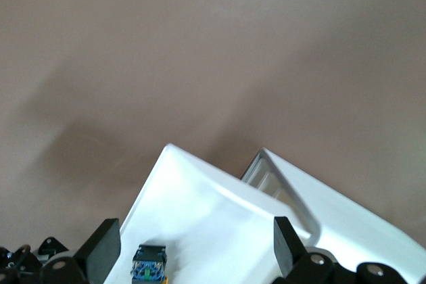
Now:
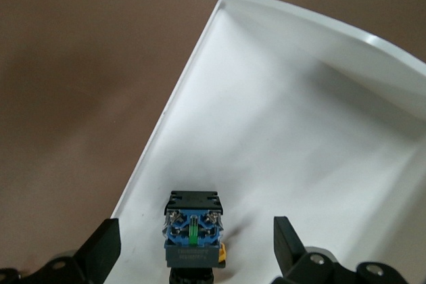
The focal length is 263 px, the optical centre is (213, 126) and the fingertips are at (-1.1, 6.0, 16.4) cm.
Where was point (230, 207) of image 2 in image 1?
[174, 254]
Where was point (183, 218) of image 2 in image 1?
[141, 265]
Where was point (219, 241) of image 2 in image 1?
[163, 277]
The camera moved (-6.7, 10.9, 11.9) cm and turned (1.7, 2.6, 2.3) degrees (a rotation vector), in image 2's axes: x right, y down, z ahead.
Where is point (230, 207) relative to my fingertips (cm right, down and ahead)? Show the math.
In image 1: (174, 254)
Lens distortion: small
With the camera's turn undone = (174, 254) rotated by (-1.7, -2.6, -2.3) degrees = (166, 267)
Parallax in x = 166 - 230 = -64 px
Pixels from centre = 166 - 213 = -47 px
Depth = (focal length × move right - pixels from centre × move ahead) / parallax = (263 × (-6.7) - (-47) × 11.9) / (-64) = (-1762.1 - (-559.3)) / (-64) = -1202.8 / (-64) = 18.8 cm
Right of the camera = (x - centre x) × depth / focal length = (230 - 213) × 18.8 / 263 = 1.2 cm
Down from the camera = (y - centre y) × depth / focal length = (207 - 126) × 18.8 / 263 = 5.8 cm
From the fingertips = (right, down, depth) - fingertips = (1.2, 5.8, 18.8) - (-1.1, 6.0, 16.4) = (2.3, -0.2, 2.4) cm
Between the fingers? no
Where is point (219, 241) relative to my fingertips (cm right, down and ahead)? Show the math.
In image 1: (163, 277)
Lens distortion: small
With the camera's turn undone = (163, 277) rotated by (-1.7, -2.6, -2.3) degrees = (156, 291)
Parallax in x = 156 - 219 = -63 px
Pixels from centre = 156 - 213 = -57 px
Depth = (focal length × move right - pixels from centre × move ahead) / parallax = (263 × (-6.7) - (-57) × 11.9) / (-63) = (-1762.1 - (-678.3)) / (-63) = -1083.8 / (-63) = 17.2 cm
Right of the camera = (x - centre x) × depth / focal length = (219 - 213) × 17.2 / 263 = 0.4 cm
Down from the camera = (y - centre y) × depth / focal length = (241 - 126) × 17.2 / 263 = 7.5 cm
From the fingertips = (right, down, depth) - fingertips = (0.4, 7.5, 17.2) - (-1.1, 6.0, 16.4) = (1.5, 1.5, 0.8) cm
Between the fingers? maybe
